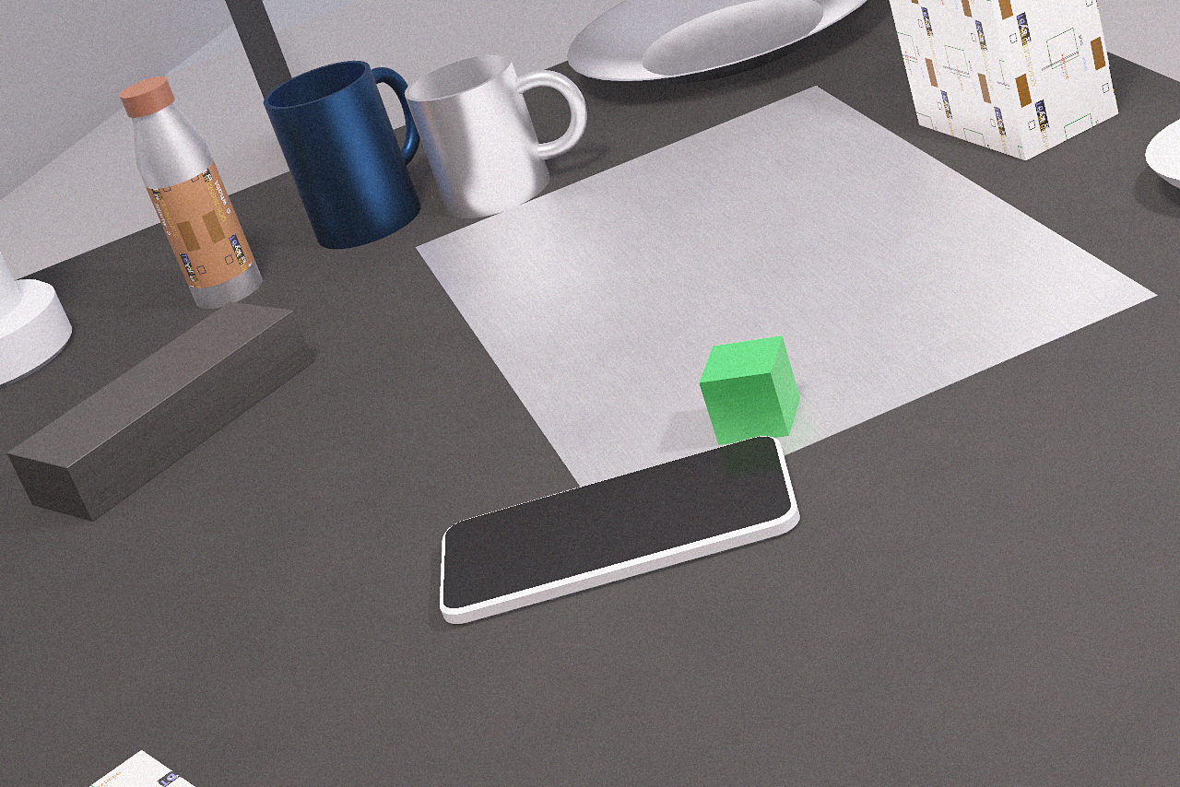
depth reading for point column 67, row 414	110 centimeters
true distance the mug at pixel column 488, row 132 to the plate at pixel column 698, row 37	25 centimeters
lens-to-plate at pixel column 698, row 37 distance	143 centimeters
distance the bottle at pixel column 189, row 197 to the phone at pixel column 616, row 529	47 centimeters
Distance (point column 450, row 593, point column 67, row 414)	33 centimeters
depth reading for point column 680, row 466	91 centimeters
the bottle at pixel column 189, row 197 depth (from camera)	123 centimeters
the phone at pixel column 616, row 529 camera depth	88 centimeters
